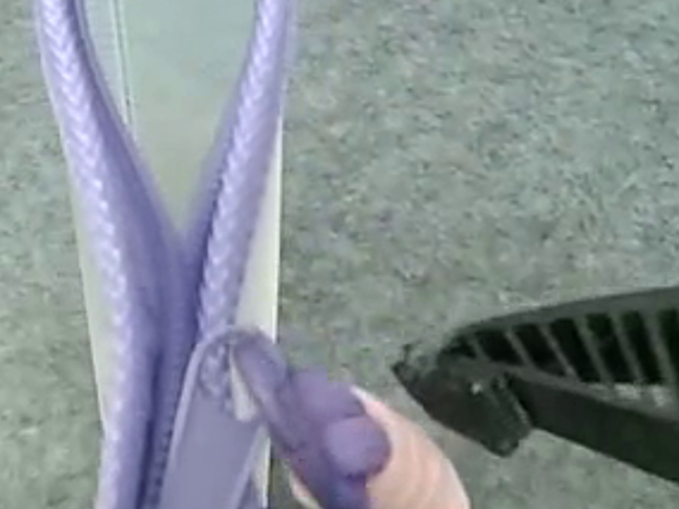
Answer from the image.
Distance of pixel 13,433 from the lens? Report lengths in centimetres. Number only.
31.1
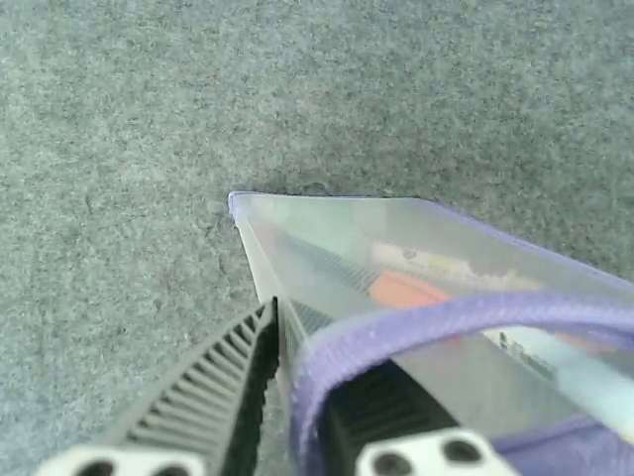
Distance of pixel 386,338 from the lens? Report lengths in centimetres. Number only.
10.2
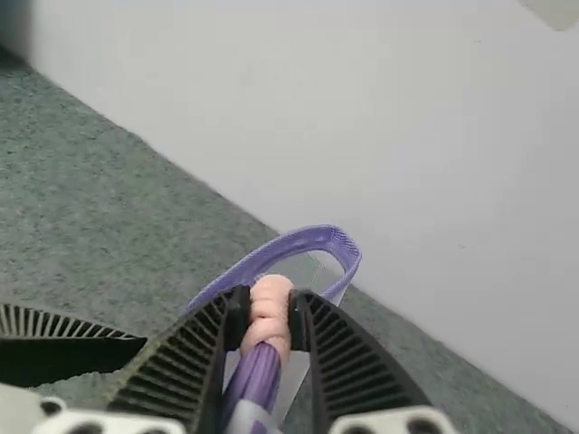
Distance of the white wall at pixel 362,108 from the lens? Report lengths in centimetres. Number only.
40.6
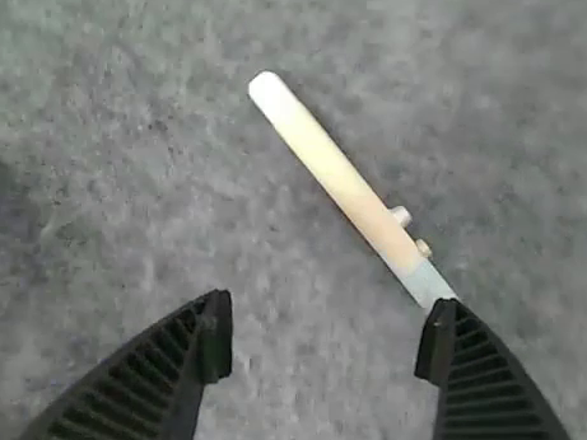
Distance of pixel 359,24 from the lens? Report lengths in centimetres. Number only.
19.7
